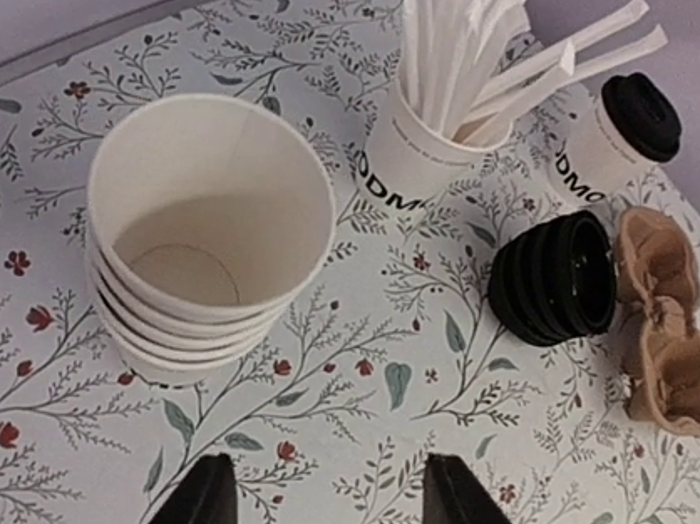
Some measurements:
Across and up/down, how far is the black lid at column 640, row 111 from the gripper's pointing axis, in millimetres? right: 254; down: 33
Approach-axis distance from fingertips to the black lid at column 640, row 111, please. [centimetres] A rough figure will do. 35
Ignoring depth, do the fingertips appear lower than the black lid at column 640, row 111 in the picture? yes
